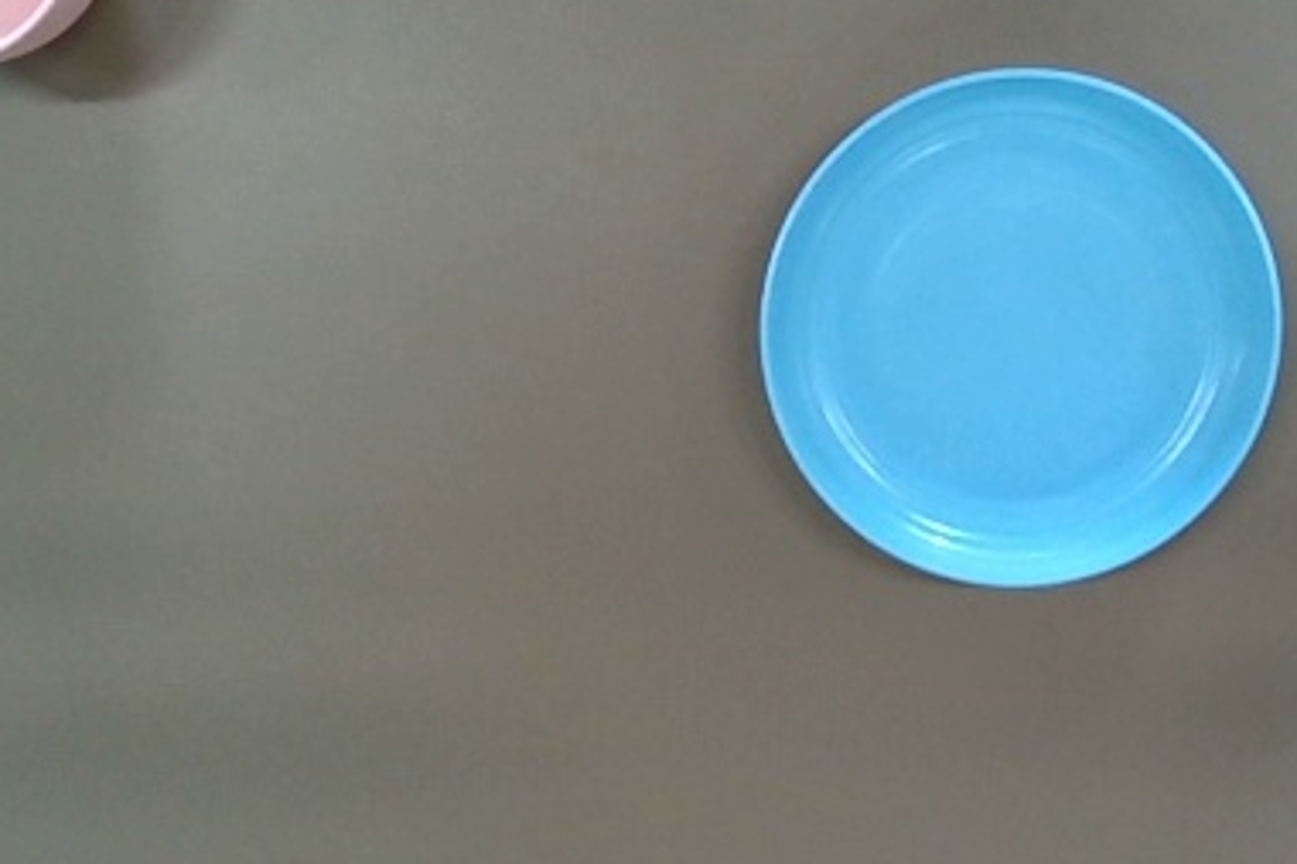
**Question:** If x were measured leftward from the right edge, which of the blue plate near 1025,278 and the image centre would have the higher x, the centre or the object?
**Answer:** the centre

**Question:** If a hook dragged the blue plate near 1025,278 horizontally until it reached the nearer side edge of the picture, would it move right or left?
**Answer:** right

